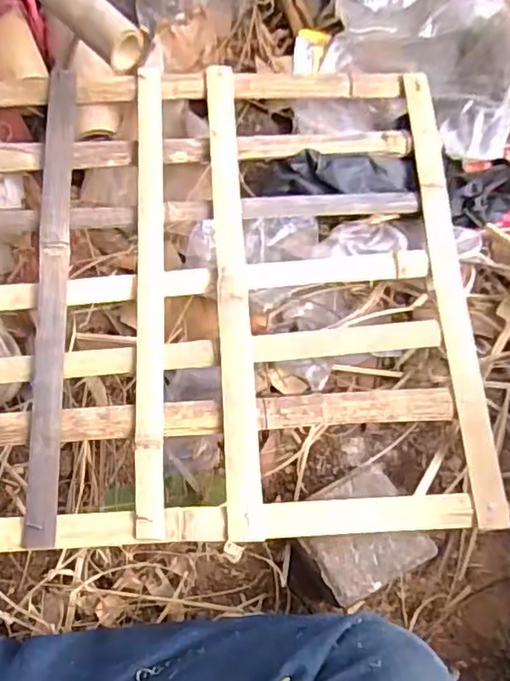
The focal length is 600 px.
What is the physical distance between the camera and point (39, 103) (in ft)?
2.388

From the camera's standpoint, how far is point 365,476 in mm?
550

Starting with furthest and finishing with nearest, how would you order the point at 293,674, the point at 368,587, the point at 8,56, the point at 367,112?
the point at 367,112, the point at 8,56, the point at 368,587, the point at 293,674

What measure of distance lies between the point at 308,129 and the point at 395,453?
407 millimetres

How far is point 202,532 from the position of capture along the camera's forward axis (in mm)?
493

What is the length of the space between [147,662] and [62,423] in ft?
0.736

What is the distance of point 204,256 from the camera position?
27.94 inches

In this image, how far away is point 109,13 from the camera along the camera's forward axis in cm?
62.8

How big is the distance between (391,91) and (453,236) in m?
0.212

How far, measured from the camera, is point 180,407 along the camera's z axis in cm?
55.4

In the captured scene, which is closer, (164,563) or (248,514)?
(248,514)

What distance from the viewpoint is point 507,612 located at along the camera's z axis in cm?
57.0

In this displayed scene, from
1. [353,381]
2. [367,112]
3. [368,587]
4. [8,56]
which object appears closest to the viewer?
[368,587]

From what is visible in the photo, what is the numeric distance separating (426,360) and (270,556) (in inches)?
10.12

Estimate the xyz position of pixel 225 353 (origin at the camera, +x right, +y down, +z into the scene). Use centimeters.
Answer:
(-2.9, 1.7, 57.4)

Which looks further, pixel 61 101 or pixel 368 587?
pixel 61 101

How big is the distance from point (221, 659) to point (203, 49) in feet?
2.365

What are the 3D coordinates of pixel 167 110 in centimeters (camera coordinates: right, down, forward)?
(-11.2, -26.1, 78.7)

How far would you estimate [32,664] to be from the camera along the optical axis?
46.4 cm

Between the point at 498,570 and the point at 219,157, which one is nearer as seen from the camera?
the point at 498,570

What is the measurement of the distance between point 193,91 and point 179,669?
2.015 ft

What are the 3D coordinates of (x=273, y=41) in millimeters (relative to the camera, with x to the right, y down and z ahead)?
(12, -352, 860)

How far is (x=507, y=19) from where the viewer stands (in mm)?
817
